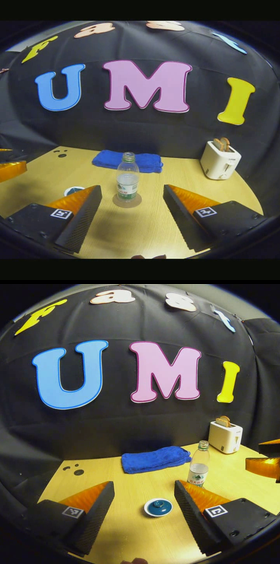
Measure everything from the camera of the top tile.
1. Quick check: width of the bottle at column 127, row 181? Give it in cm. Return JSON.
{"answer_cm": 5.9}
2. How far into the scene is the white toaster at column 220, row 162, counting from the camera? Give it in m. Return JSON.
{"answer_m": 0.440}
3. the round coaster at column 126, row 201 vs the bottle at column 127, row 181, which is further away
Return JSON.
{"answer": "round coaster"}
